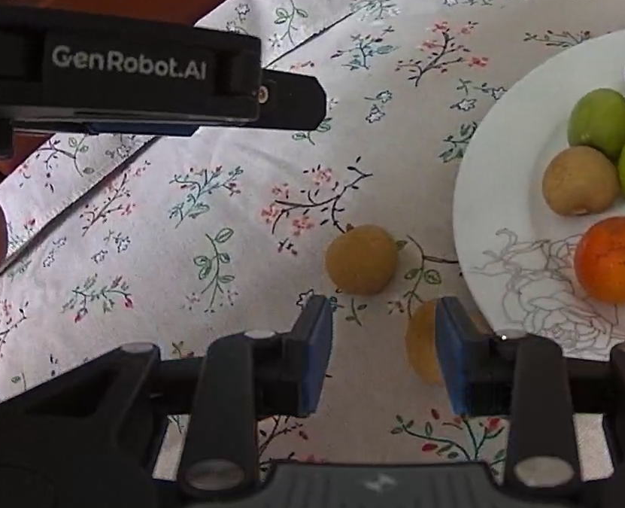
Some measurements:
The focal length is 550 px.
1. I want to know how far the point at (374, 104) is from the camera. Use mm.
290 mm
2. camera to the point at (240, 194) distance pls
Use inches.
11.4 in
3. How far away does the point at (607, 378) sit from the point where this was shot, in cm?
8.2 cm
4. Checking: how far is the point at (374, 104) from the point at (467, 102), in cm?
5.0 cm
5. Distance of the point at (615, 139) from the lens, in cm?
19.3 cm
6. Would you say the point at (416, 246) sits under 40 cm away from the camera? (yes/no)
yes
